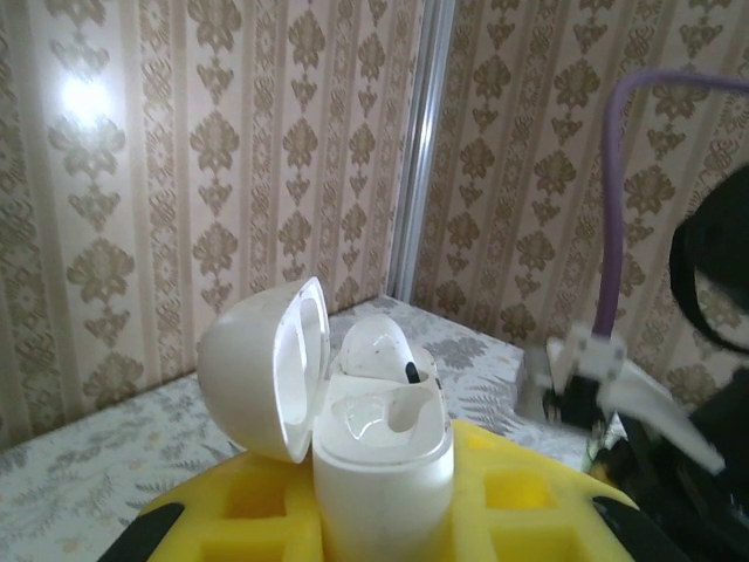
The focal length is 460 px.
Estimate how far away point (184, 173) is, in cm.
52.8
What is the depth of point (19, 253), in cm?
42.0
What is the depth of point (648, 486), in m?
0.191
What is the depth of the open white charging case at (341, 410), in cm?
7.1
